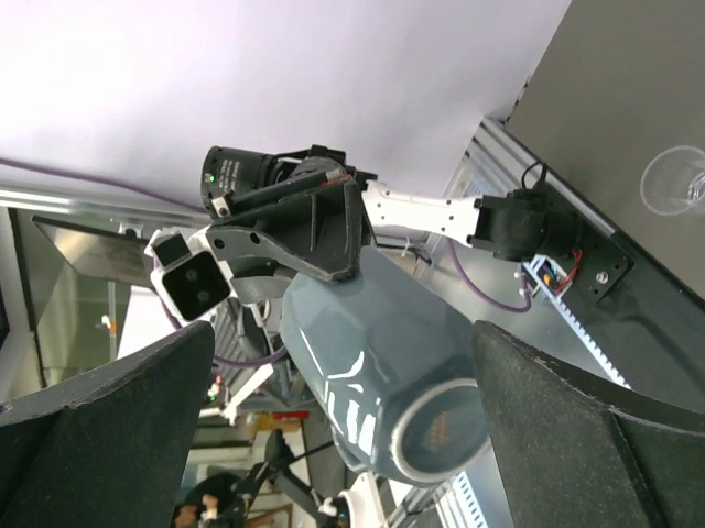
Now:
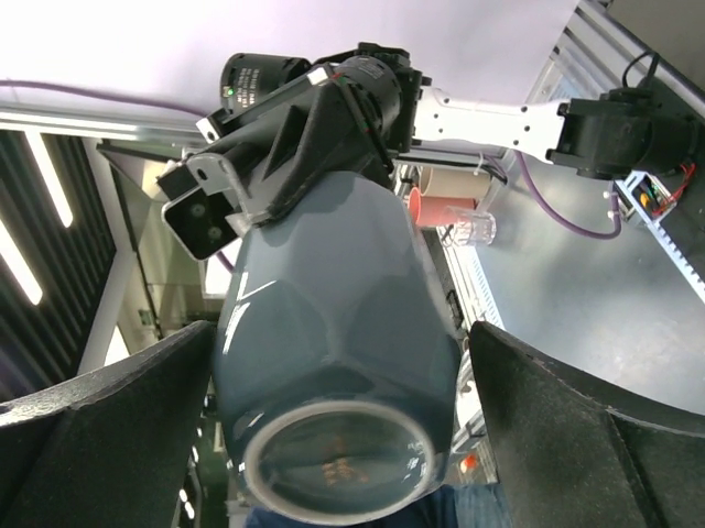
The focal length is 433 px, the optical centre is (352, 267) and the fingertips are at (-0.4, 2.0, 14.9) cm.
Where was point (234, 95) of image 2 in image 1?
[215, 181]
